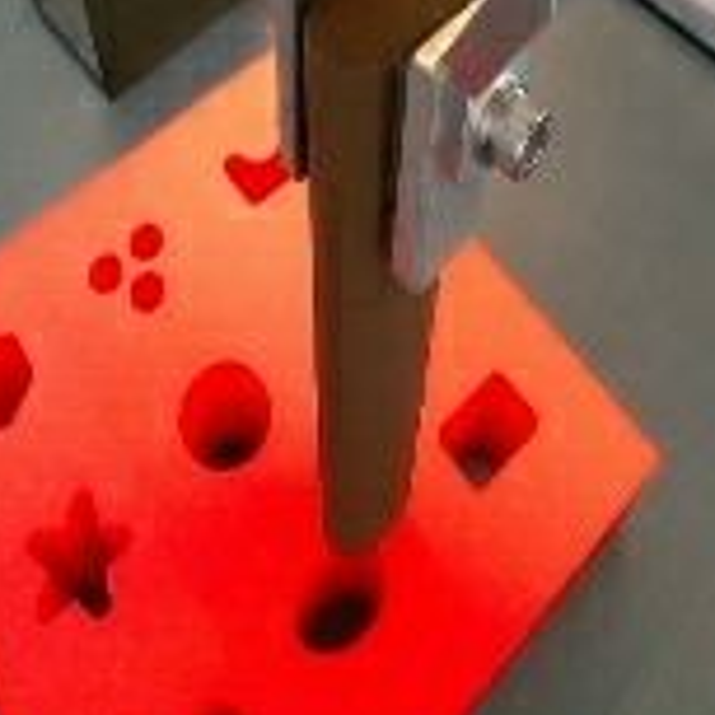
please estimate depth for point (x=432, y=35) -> 4.7 in
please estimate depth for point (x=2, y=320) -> 11.5 in
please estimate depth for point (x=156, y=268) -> 12.1 in
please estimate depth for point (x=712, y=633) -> 12.1 in
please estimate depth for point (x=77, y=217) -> 12.4 in
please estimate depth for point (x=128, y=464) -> 10.7 in
